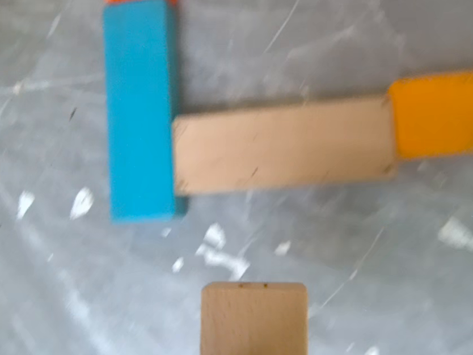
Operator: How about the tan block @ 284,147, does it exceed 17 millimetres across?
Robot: Yes
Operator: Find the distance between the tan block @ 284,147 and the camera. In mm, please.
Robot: That's 155 millimetres.
